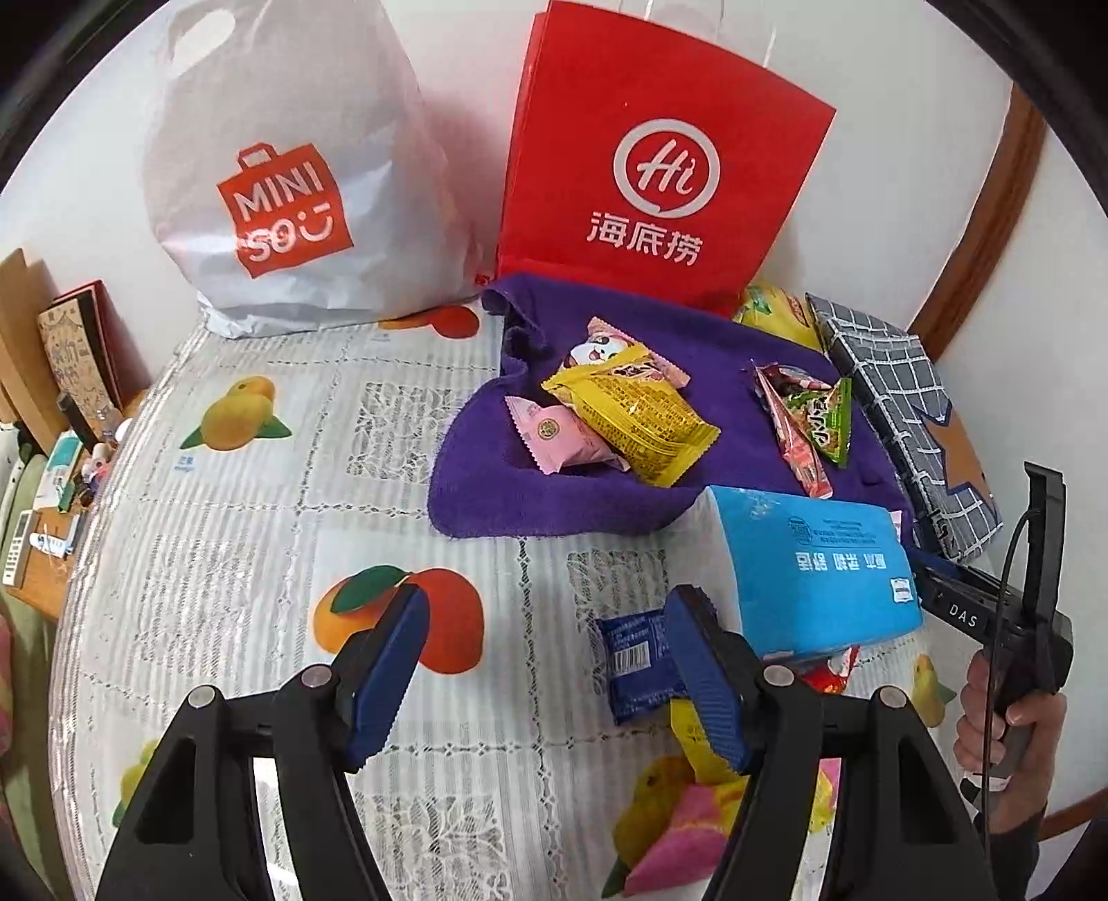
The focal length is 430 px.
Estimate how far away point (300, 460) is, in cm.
21.8
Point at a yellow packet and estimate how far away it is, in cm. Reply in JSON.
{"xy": [621, 396], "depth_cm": 20.1}
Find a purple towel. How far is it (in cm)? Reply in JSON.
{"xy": [486, 483], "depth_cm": 19.9}
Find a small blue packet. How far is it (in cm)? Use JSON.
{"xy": [644, 677], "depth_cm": 16.7}
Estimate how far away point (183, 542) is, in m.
0.171
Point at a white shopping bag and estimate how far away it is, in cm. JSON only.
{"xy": [294, 173], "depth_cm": 17.6}
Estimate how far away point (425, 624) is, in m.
0.109
